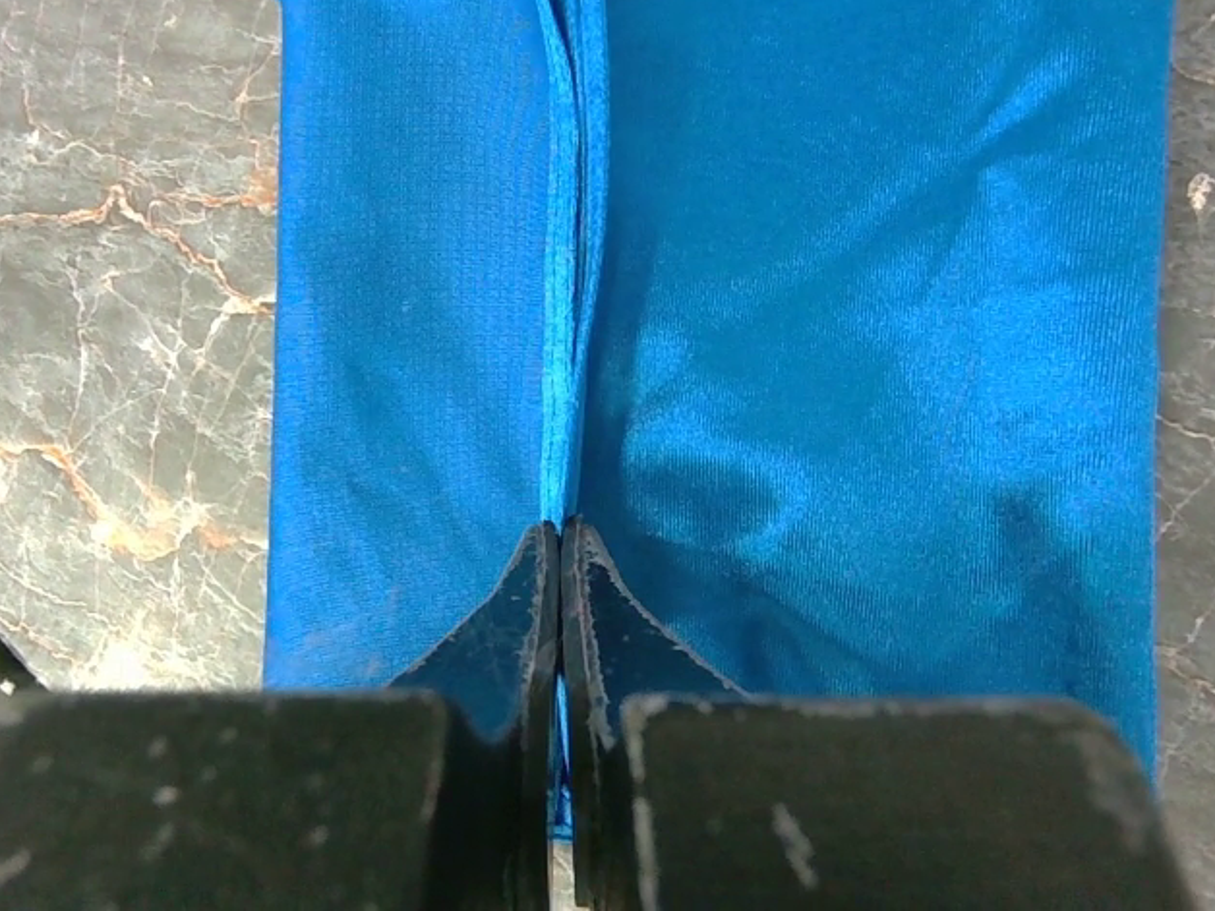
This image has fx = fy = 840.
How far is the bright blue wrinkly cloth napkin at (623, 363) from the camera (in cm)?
15.3
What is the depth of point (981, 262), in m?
0.14
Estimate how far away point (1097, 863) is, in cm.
3.0
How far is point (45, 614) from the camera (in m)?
0.21
